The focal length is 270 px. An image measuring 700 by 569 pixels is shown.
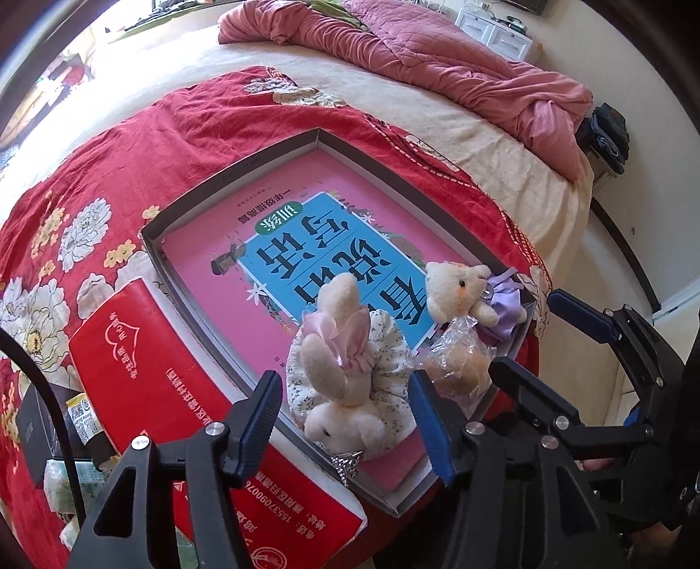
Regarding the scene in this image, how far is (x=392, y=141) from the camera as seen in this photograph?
0.965ft

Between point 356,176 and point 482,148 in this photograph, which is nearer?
point 356,176

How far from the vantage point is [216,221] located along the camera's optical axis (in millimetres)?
220

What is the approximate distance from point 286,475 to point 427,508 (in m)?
0.162

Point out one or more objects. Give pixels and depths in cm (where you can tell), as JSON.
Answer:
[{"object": "grey tray", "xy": [228, 184], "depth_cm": 22.8}, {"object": "red floral blanket", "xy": [131, 145]}, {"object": "cream plush bunny", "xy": [345, 372], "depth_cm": 12.6}, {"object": "red box", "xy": [145, 363], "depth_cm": 9.9}, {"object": "black box", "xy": [34, 420]}]

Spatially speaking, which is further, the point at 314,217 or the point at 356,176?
the point at 356,176

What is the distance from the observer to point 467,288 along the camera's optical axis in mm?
194

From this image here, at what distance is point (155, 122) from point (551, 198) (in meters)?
0.704

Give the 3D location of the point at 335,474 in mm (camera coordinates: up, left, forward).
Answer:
(-100, 7, 139)

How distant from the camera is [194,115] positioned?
0.915 ft

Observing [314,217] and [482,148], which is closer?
[314,217]

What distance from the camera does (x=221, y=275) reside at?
20.5 cm

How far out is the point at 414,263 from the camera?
238 mm

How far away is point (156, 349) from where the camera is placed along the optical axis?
0.104 meters

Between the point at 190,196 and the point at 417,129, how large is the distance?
1.103 ft

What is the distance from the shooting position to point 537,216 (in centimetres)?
31.6

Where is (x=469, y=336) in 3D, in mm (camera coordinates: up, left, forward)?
(-21, -86, 176)

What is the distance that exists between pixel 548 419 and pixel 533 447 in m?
0.034
